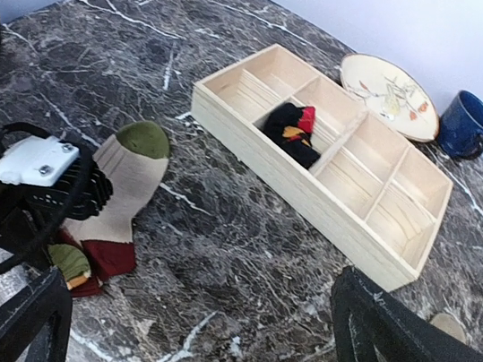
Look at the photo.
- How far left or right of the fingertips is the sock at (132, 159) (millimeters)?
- Left 74 mm
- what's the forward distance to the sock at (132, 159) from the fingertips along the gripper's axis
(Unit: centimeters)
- 23.1 cm
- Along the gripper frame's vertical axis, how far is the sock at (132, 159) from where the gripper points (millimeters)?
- Down 69 mm
